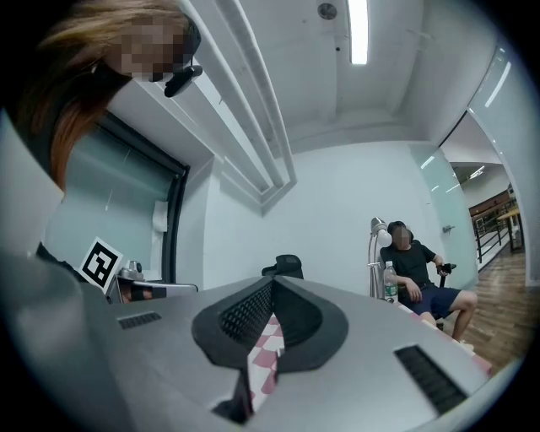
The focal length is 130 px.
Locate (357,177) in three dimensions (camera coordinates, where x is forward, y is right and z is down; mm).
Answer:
(1475, 1097, -492)

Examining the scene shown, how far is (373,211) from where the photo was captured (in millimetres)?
1304

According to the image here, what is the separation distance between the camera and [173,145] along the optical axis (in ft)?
2.21

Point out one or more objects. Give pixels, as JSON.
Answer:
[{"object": "seated person", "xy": [414, 265]}]

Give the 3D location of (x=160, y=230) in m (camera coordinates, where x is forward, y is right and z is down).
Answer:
(0.664, -0.733, 0.103)

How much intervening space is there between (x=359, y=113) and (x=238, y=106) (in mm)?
2586

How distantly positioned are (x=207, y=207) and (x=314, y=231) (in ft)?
3.84

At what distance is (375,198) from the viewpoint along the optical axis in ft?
4.38

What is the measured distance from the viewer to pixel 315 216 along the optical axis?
59.18 inches

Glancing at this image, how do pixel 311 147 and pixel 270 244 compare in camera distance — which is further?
pixel 311 147

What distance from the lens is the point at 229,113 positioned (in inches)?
33.60

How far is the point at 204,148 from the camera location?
30.34 inches

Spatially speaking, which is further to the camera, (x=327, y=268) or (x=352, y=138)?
(x=352, y=138)

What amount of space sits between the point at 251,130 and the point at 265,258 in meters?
1.38

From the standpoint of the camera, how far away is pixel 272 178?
1587 mm

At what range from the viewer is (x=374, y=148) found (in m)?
1.51

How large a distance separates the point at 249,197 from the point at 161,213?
90.1cm

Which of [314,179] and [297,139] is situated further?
[297,139]
